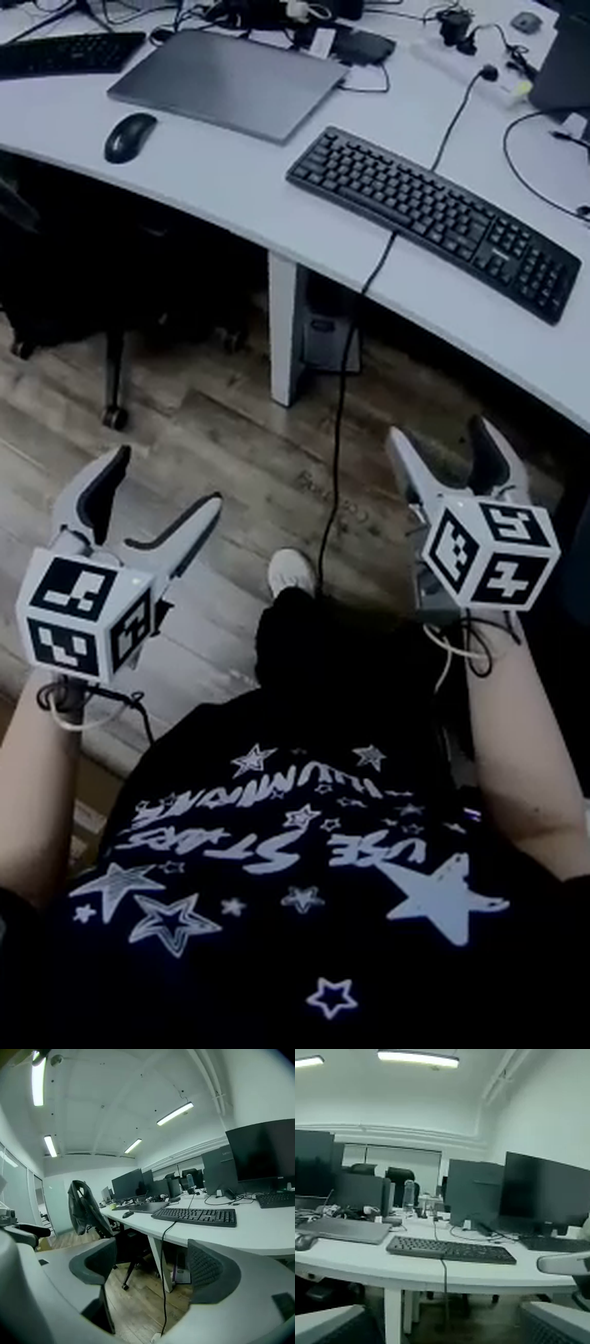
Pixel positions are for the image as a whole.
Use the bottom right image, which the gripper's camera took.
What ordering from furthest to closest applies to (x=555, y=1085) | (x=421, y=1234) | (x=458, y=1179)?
(x=555, y=1085) > (x=458, y=1179) > (x=421, y=1234)

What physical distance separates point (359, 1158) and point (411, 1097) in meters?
1.803

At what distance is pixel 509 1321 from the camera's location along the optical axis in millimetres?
1231

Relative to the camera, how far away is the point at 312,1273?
453 mm

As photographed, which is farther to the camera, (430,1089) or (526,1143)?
(430,1089)

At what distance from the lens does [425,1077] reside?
3.401 m

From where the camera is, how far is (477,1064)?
3153 millimetres

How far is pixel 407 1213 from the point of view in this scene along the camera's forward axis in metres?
1.335

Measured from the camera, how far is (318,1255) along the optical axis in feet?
1.528

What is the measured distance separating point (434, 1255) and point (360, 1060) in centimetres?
428.7

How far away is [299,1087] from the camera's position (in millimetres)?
3303

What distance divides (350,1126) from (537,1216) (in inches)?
155.21

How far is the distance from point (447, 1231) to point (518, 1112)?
2.779m

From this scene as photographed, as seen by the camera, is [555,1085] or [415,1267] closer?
[415,1267]

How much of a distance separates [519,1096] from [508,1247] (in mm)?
3061

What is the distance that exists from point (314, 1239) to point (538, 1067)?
337.0 cm

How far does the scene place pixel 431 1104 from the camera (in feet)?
11.750

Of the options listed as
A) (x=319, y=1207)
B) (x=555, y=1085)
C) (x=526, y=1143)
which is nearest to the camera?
(x=319, y=1207)

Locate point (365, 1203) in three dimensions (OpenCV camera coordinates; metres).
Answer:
(-0.439, 0.035, 0.995)

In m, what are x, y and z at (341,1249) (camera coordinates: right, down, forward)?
(-0.333, 0.167, 0.535)

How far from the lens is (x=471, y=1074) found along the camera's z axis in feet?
11.054

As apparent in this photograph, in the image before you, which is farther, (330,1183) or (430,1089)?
(430,1089)

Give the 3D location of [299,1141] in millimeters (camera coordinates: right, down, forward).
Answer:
(-744, -308, 808)
